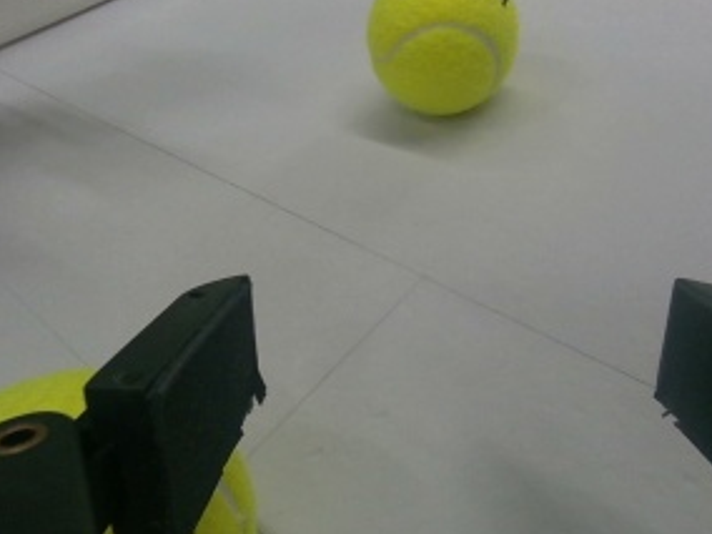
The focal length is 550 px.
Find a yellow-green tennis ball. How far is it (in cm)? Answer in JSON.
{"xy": [442, 26], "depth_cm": 21.4}
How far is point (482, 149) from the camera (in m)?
0.237
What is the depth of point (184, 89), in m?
0.315
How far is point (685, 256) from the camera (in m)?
0.181
